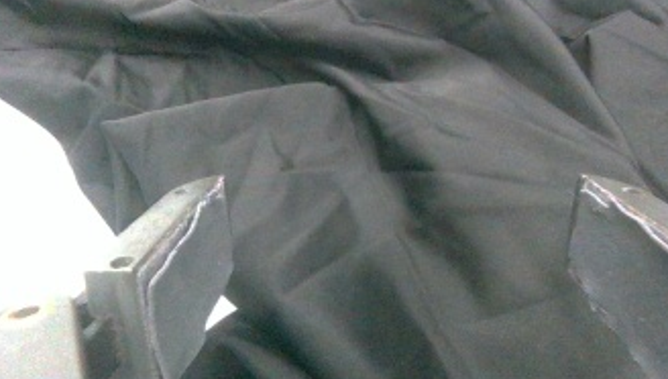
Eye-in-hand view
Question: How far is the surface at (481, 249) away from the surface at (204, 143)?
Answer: approx. 0.086m

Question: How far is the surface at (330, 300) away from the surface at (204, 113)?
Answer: approx. 0.069m

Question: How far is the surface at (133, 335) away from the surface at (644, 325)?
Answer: approx. 0.078m

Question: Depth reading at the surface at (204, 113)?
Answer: approx. 0.135m

